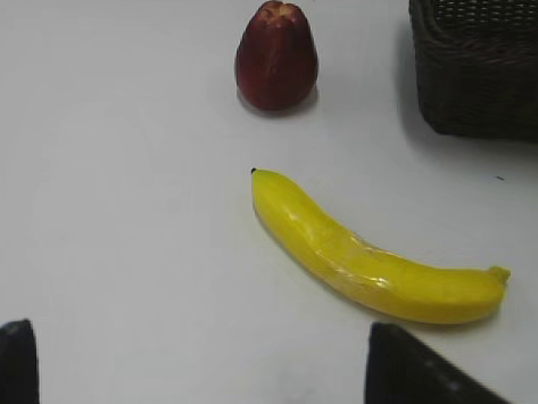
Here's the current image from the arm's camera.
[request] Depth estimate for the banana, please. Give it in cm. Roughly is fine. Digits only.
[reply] 36
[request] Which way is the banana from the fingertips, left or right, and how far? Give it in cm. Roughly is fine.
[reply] right 11
